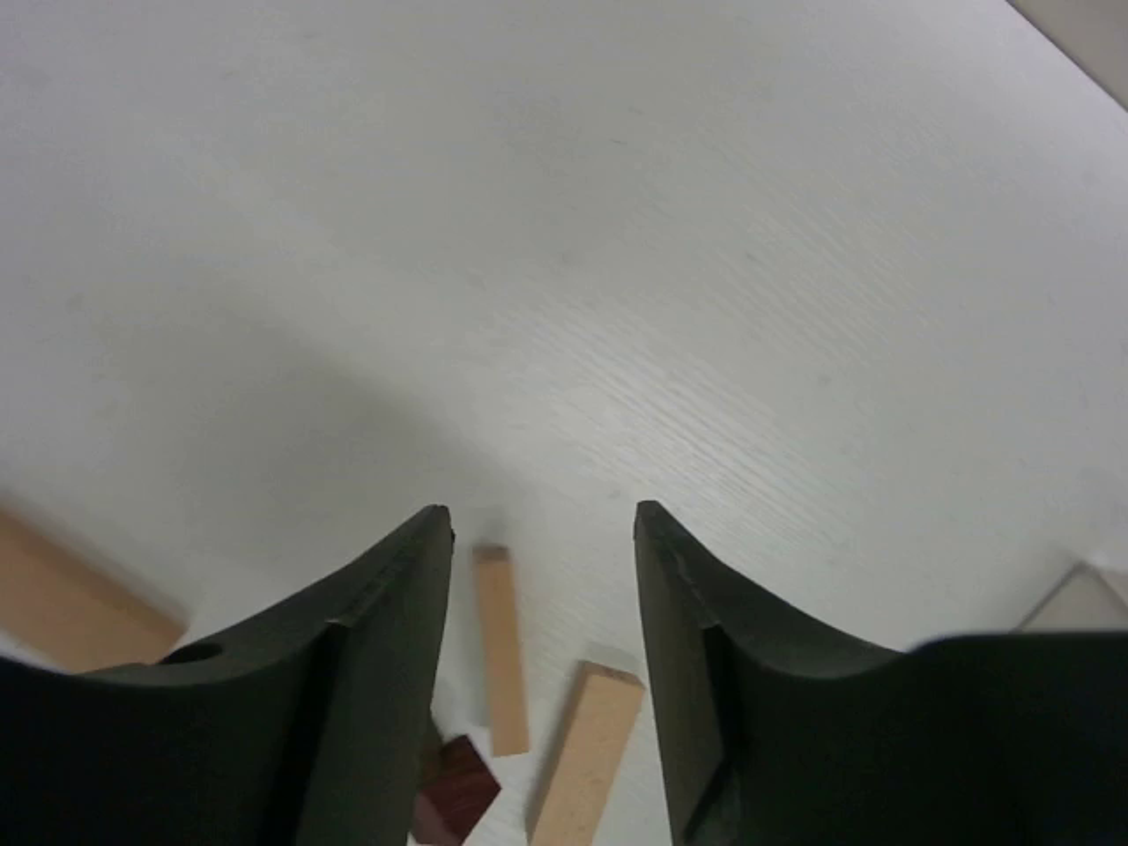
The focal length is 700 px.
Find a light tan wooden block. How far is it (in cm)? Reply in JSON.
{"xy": [601, 714], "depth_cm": 27.6}
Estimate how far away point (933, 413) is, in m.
0.31
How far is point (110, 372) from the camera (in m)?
0.26
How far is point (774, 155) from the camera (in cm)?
28.9
